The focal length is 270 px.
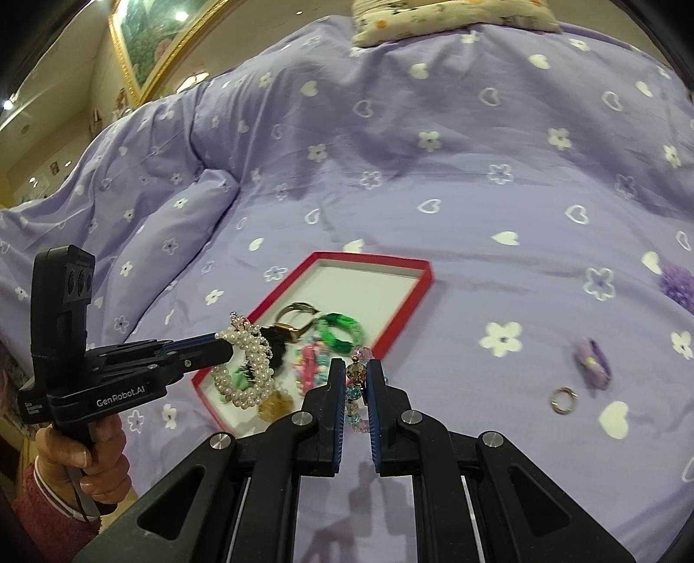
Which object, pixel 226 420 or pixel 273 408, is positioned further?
pixel 226 420

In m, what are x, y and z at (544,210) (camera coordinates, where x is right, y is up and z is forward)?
(0.285, 0.130, 0.307)

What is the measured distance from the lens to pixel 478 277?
0.950ft

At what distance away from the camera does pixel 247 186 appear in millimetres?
685

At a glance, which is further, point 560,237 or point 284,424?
point 560,237

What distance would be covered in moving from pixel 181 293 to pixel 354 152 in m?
0.498

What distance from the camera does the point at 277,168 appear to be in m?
0.584

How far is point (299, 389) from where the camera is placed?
0.883 ft

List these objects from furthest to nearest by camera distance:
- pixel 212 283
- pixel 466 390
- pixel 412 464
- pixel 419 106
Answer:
pixel 212 283 > pixel 419 106 > pixel 466 390 > pixel 412 464

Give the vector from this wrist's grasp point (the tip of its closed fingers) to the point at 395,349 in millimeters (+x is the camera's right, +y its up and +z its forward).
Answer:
(43, -17, 139)

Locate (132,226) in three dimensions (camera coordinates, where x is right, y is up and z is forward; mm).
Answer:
(-687, 223, 604)

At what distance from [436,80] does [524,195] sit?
267 millimetres

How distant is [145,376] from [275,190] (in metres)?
0.587

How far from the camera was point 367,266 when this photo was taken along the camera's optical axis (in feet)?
1.248

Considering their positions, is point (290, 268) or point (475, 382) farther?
point (290, 268)

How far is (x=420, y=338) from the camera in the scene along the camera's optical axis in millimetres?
267

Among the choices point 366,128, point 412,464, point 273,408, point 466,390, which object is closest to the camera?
point 412,464

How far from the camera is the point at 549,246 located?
269 millimetres

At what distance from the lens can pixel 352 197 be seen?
0.490 meters

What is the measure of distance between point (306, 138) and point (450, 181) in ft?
1.047

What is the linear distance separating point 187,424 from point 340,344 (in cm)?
23.3

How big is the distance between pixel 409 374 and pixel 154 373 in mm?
210

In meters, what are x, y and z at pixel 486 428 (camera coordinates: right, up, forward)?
(0.109, -0.106, 0.178)

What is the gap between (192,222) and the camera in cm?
62.4

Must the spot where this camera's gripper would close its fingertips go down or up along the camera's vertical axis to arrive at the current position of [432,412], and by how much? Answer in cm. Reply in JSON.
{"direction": "down", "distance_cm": 6.1}

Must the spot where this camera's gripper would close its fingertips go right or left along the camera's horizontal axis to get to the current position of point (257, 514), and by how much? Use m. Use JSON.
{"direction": "left", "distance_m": 0.020}

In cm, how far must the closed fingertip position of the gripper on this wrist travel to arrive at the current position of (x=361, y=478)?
12.0
